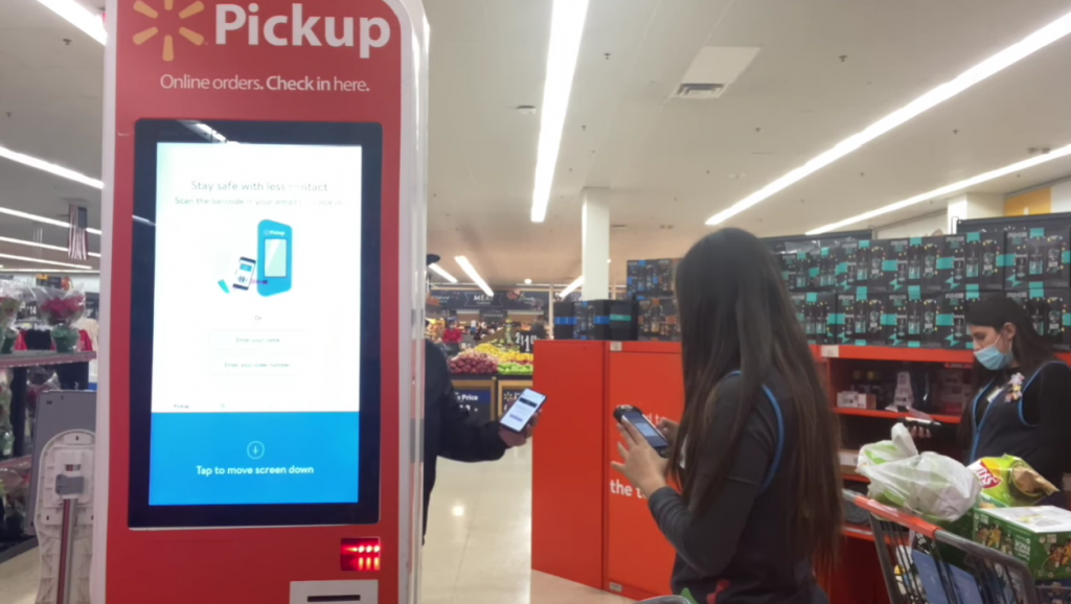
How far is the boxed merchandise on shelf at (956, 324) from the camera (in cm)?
342.0
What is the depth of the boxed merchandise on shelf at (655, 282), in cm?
462.5
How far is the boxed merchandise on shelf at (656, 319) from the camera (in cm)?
454.7
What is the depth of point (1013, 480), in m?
1.931
